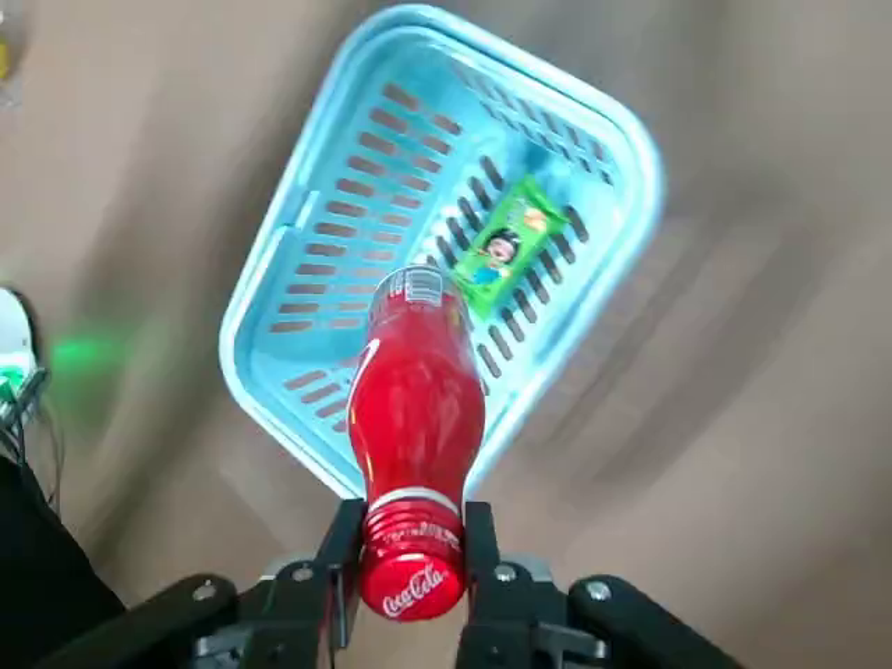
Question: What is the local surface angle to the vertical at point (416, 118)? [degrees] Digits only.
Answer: 5

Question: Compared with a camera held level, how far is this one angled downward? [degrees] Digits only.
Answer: 65

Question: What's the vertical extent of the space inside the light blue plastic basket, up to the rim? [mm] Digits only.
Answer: 179

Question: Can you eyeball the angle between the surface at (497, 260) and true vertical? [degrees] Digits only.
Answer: 88

